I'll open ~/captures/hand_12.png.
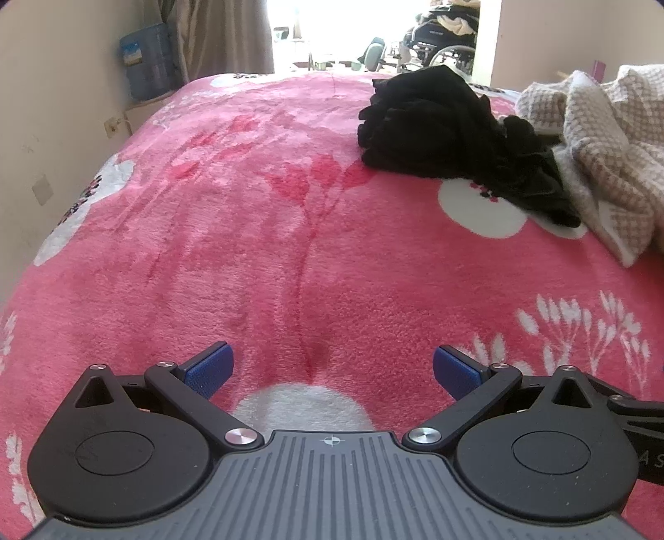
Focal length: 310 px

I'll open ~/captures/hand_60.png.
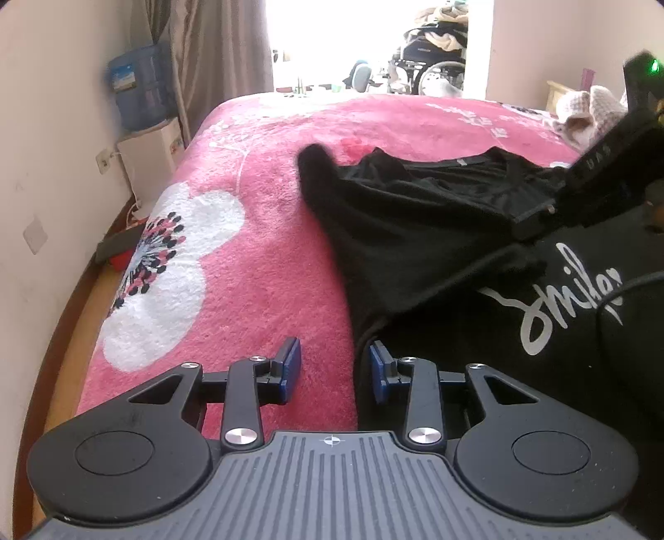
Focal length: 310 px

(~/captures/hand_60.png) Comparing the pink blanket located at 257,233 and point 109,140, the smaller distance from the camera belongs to the pink blanket located at 257,233.
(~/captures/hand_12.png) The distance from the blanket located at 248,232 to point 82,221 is 236 mm.
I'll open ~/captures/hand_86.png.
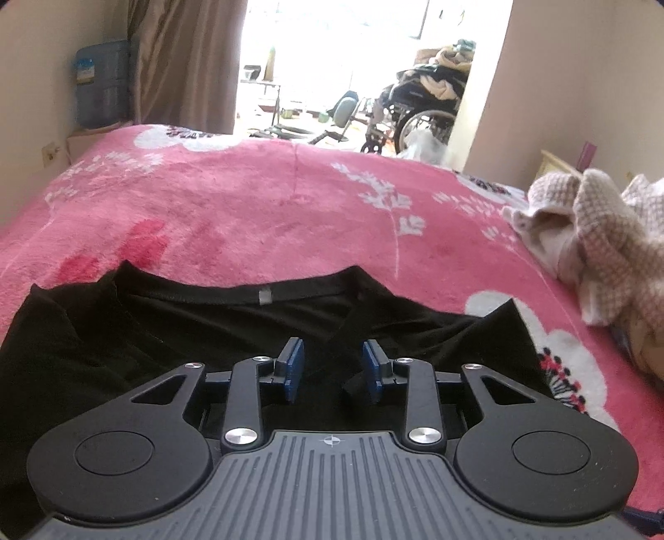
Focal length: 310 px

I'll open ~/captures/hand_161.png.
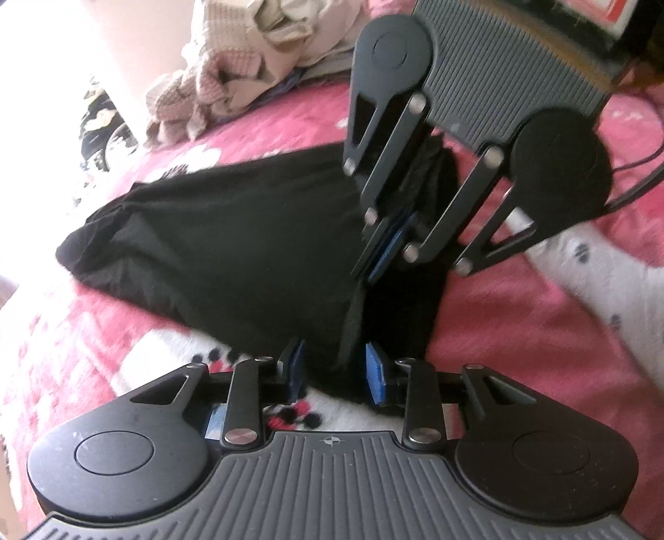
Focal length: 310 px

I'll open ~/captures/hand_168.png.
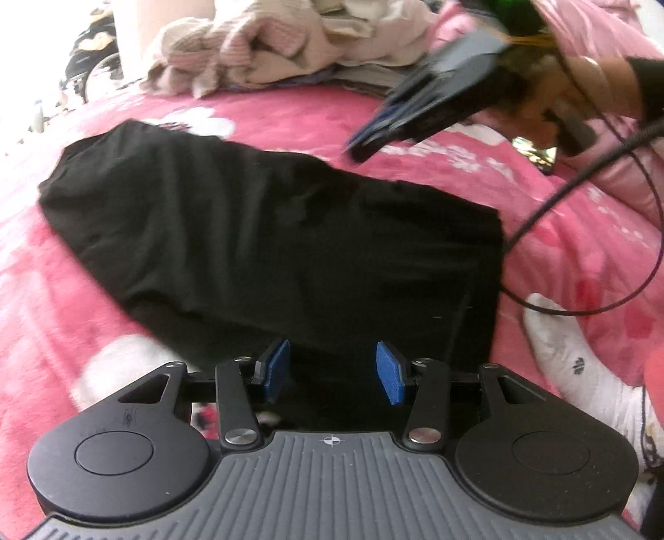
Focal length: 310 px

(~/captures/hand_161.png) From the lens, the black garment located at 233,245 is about 265 mm away.
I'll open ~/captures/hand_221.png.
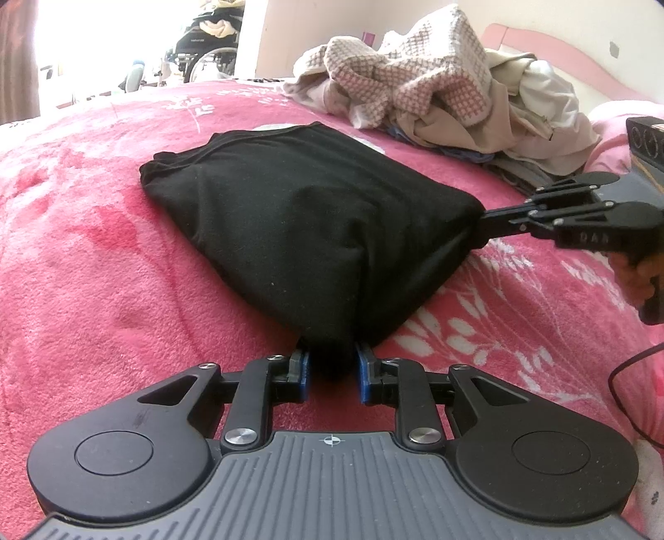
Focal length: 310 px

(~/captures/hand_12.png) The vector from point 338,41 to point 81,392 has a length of 2587 mm.
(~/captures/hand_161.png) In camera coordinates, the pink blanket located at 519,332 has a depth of 162 mm.
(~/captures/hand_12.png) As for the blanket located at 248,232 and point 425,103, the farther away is point 425,103.
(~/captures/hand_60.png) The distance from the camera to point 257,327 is 187 mm.
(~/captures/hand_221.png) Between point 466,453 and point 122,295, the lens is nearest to point 466,453.
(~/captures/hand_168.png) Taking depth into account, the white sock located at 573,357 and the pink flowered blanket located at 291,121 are 432 mm apart.
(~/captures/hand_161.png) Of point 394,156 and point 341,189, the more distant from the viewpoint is point 341,189.
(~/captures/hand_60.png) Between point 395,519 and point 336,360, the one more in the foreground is point 395,519.
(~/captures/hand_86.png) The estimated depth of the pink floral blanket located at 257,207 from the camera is 334 mm.
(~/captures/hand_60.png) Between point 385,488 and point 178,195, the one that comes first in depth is point 385,488.
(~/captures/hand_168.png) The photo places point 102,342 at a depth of 177 mm.
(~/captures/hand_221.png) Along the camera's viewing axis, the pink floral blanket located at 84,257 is 166 mm out.
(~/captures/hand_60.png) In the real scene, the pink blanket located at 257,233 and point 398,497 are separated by 235 mm, point to point.
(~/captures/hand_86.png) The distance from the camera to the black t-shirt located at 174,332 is 185 mm.
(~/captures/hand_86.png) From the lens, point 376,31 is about 2259 mm away.
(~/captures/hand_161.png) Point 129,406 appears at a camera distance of 63 mm.
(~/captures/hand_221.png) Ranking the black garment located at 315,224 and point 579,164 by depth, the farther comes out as point 579,164.
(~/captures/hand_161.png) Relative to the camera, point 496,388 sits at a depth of 86 mm.
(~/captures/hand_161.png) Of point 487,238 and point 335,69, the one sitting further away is point 335,69.
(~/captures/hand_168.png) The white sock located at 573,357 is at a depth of 194 mm.
